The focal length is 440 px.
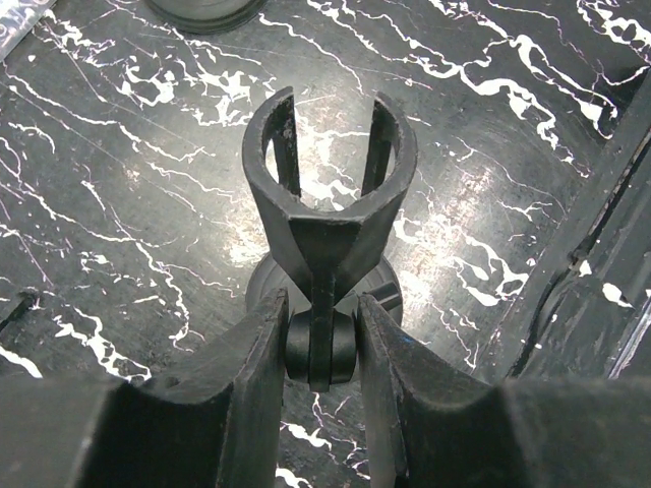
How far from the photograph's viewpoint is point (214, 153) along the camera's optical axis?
1.104 ft

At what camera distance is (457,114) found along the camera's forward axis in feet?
1.150

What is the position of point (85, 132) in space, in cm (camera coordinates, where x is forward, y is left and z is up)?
(33.1, 18.1, 8.4)

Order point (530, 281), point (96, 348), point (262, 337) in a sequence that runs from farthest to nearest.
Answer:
point (530, 281)
point (96, 348)
point (262, 337)

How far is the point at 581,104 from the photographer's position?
35.8 centimetres

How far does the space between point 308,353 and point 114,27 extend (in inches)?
13.01

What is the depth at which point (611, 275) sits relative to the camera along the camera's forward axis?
35.1 centimetres

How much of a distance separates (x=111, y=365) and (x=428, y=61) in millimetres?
338

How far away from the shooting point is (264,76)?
0.343 metres

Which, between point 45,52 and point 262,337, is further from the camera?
point 45,52

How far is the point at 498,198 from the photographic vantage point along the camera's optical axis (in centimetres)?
34.8

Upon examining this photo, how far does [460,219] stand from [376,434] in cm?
28.4

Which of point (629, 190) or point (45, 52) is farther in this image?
point (629, 190)

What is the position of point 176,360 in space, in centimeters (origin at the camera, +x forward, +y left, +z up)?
(32.4, 11.0, -8.6)

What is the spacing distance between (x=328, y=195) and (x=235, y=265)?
8.8cm

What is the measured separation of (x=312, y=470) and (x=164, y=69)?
0.324 metres

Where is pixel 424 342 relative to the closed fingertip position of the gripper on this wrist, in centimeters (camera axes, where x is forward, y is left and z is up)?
(18.8, -7.8, -5.6)

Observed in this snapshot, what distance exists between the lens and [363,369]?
0.367ft

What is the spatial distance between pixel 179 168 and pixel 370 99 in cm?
15.7

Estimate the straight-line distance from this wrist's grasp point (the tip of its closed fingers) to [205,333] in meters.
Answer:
0.204

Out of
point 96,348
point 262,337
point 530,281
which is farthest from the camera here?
point 530,281

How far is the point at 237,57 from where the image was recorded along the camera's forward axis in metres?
0.342

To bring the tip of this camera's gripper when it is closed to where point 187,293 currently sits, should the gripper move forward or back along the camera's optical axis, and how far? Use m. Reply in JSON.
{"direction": "forward", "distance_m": 0.179}

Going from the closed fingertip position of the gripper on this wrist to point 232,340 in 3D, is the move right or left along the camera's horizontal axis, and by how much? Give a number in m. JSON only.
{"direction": "left", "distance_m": 0.020}

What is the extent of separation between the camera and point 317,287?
0.393 ft

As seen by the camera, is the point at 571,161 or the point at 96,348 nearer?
the point at 96,348

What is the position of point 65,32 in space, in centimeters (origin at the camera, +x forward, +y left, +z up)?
(33.6, 19.9, 16.2)
